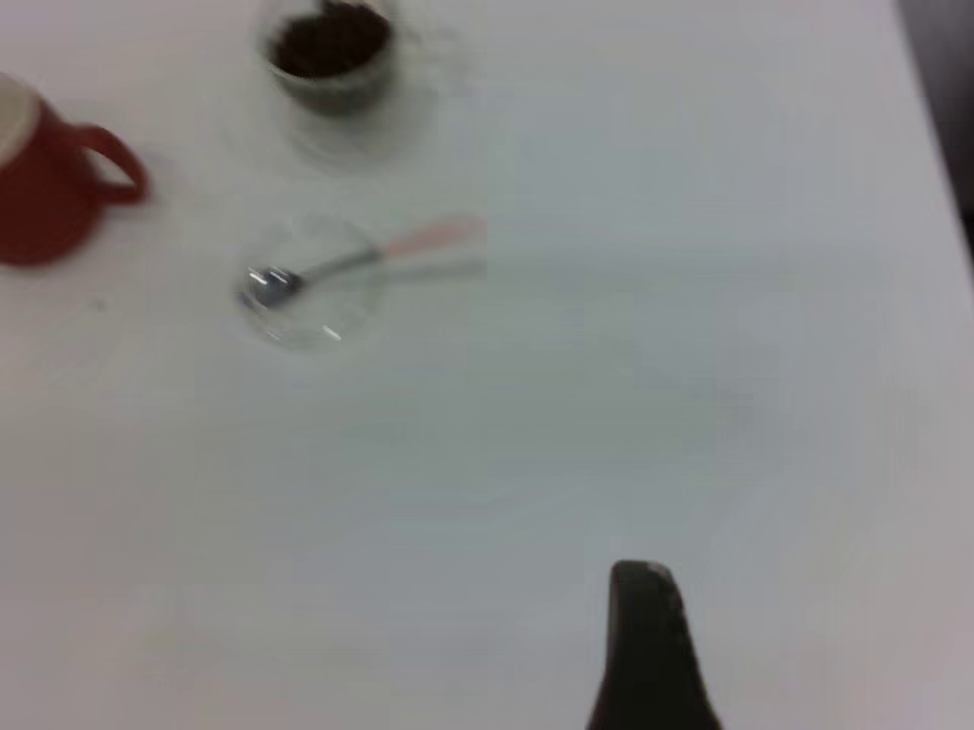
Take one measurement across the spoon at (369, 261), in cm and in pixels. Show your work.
Real size: about 14.0 cm
Endpoints: (246, 293), (471, 235)
Apparent size = sqrt((471 - 246)^2 + (293 - 235)^2) = 232 px
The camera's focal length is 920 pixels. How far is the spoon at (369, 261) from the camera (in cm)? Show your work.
Depth = focal length * real size / apparent size = 920 * 14.0 / 232 = 55.5 cm
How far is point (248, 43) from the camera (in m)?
0.644
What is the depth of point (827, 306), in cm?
52.5
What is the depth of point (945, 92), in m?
0.940
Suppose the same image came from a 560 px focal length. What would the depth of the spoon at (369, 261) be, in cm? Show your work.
Depth = focal length * real size / apparent size = 560 * 14.0 / 232 = 33.8 cm
